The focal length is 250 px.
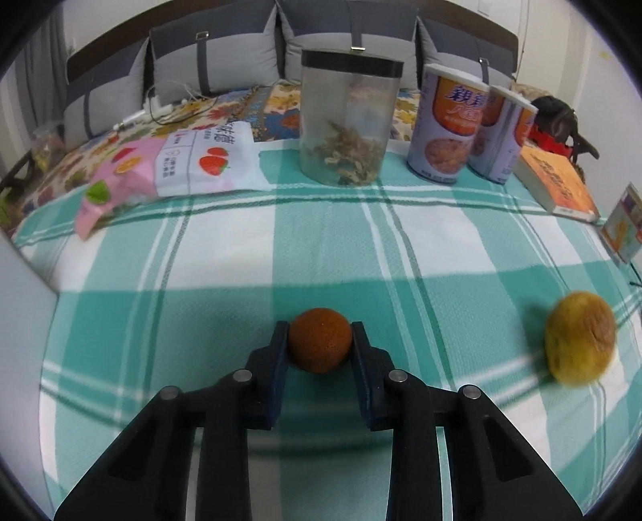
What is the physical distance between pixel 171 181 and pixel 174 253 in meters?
0.07

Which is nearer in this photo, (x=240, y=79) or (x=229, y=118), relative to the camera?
(x=229, y=118)

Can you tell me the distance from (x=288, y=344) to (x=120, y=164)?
0.24m

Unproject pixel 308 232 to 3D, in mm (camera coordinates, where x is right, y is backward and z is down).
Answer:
(-6, -177, -24)

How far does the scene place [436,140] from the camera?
19.4 centimetres

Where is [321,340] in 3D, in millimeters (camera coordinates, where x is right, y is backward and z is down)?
(2, -99, 31)

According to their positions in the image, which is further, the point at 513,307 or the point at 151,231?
the point at 151,231

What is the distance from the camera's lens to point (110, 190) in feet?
0.55

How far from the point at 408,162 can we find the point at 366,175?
0.219ft

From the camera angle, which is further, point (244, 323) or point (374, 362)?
point (244, 323)

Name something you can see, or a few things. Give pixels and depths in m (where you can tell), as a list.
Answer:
- yellow apple [579,338]
- small round orange fruit [320,340]: 0.099 m
- green checked cloth [225,304]: 0.142 m
- snack bag [169,168]: 0.179 m

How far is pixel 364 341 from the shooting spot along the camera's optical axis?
0.334 ft

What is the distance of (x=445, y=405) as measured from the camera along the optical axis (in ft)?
0.21

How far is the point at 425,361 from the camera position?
0.12m

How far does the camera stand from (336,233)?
17.7cm

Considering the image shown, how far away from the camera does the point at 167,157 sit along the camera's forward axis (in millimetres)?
181

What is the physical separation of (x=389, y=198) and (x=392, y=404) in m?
0.18

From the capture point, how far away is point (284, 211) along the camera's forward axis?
0.19 metres
